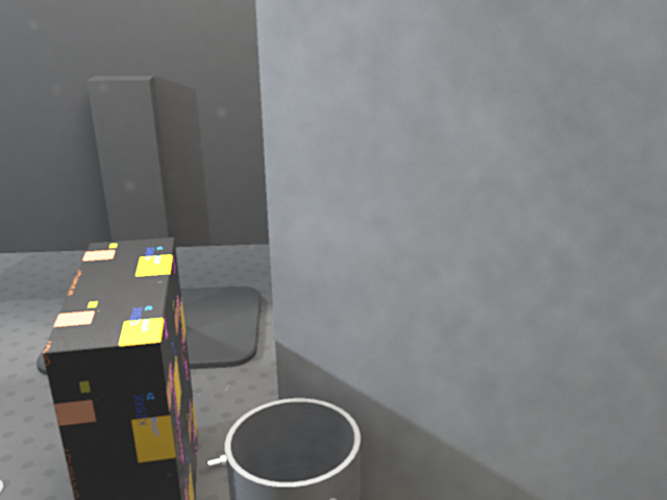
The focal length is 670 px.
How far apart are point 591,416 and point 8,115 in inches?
22.84

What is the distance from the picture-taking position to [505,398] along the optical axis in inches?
16.08

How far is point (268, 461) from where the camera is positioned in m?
0.462

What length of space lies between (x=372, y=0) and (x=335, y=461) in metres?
0.296

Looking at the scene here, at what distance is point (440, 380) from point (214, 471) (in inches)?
9.17

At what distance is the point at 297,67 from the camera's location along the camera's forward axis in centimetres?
37.1

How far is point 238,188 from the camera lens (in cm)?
70.0

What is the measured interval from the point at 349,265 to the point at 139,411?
0.149m

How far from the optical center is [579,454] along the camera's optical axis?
407 millimetres

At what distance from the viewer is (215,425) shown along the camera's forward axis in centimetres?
60.7

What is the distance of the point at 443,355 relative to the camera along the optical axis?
1.349 feet

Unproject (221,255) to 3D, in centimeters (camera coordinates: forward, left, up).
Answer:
(95.3, 15.7, -0.8)

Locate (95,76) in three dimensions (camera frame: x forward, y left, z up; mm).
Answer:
(645, 223, 163)

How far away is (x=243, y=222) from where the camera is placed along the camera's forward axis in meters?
0.715

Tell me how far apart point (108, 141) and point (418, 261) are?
1.251ft

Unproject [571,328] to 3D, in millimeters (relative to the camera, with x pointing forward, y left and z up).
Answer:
(377, -136, -45)

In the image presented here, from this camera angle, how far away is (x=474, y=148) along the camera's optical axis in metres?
0.356
